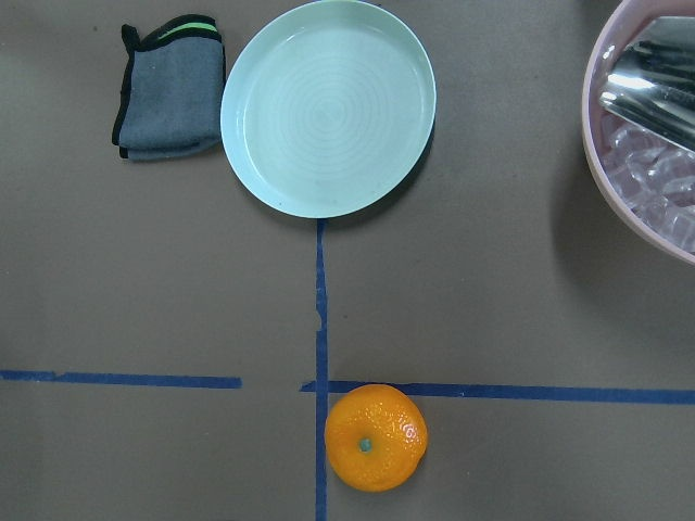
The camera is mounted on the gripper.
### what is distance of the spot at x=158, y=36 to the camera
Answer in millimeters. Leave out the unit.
478

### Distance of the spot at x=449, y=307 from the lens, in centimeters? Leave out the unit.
40.0

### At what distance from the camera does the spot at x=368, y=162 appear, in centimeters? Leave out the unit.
42.5

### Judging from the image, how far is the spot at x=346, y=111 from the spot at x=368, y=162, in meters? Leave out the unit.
0.051

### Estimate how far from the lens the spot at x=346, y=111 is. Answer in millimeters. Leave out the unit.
435

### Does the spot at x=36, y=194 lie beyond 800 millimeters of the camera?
no

